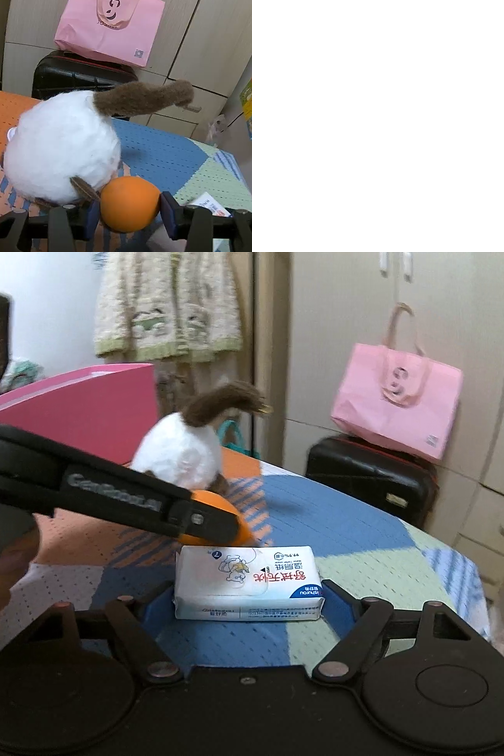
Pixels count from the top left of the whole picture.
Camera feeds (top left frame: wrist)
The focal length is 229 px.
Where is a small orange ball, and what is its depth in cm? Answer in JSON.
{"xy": [130, 204], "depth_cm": 13.8}
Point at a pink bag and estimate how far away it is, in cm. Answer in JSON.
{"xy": [111, 19], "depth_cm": 65.3}
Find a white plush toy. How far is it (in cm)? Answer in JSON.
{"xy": [65, 150], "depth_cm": 12.3}
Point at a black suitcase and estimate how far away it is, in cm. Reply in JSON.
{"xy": [80, 74], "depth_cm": 67.3}
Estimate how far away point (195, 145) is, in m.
0.298
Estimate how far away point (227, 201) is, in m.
0.231
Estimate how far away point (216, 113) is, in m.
1.077
